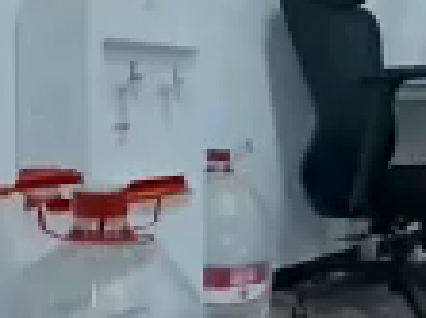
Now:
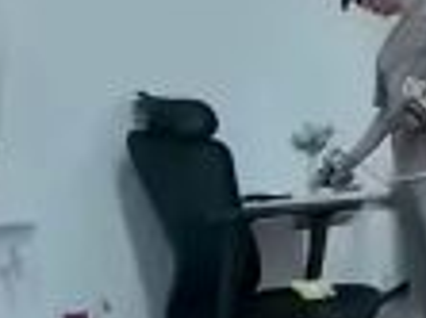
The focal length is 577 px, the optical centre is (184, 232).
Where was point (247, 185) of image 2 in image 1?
[391, 58]
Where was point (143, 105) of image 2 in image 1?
out of view
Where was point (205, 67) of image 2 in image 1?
out of view
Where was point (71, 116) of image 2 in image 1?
out of view
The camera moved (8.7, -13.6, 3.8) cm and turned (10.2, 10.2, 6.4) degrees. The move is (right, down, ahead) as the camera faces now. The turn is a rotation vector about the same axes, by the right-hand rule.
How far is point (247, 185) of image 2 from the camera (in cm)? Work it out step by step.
Same point in image 1: (391, 58)
Lens distortion: too large to triangulate
Depth by eye ≈ 234.0 cm
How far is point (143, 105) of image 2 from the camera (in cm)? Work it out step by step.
Same point in image 1: out of view, so can't triangulate
Depth by eye ≈ 177.5 cm
